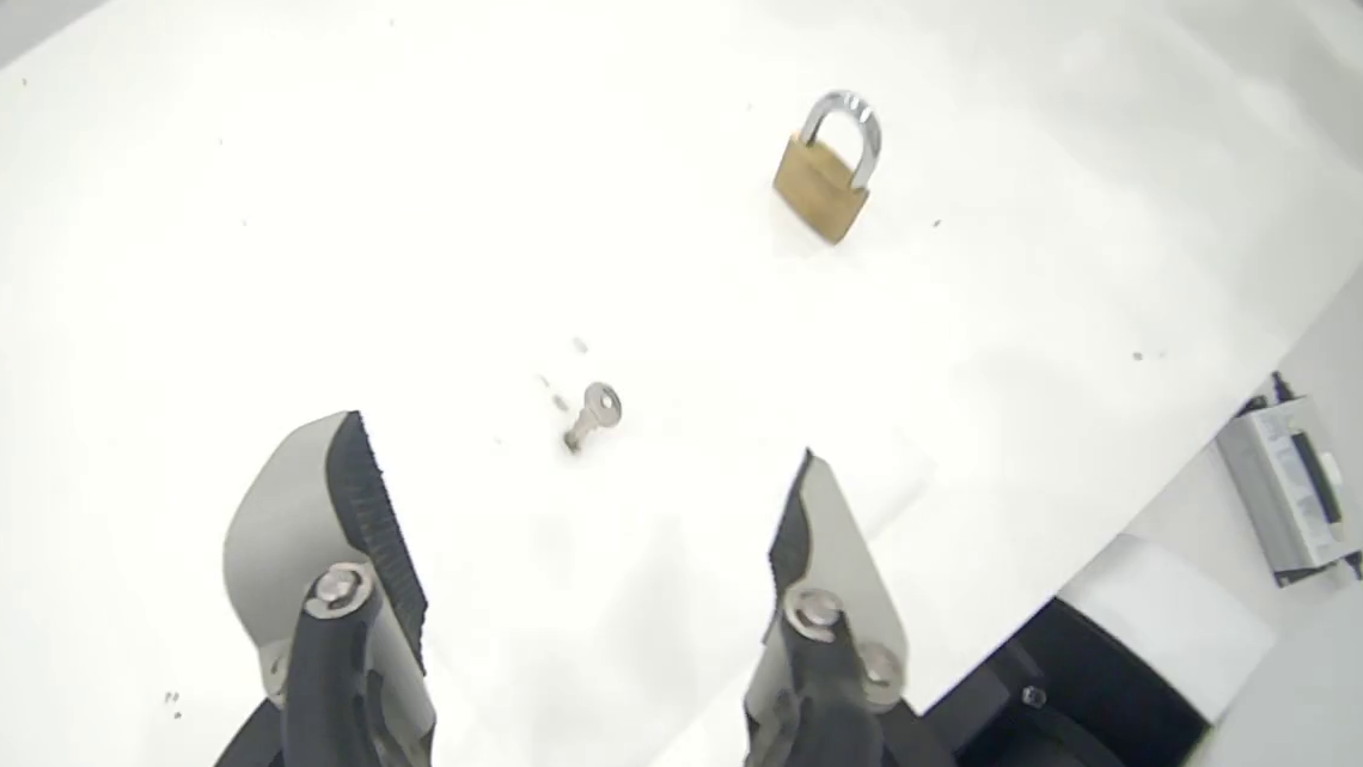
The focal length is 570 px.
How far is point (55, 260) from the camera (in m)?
0.283
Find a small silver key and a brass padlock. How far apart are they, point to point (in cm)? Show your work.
Small silver key: at (603, 409), depth ~ 25.1 cm
Brass padlock: at (811, 181), depth ~ 25.6 cm
Gap across the image ~ 14.2 cm
Depth gap = 25.6 - 25.1 = 0.5 cm
Distance = sqrt(gap across the image**2 + depth gap**2) = sqrt(14.2**2 + 0.5**2) = 14.2 cm
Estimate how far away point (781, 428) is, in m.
0.250
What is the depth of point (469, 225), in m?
0.281
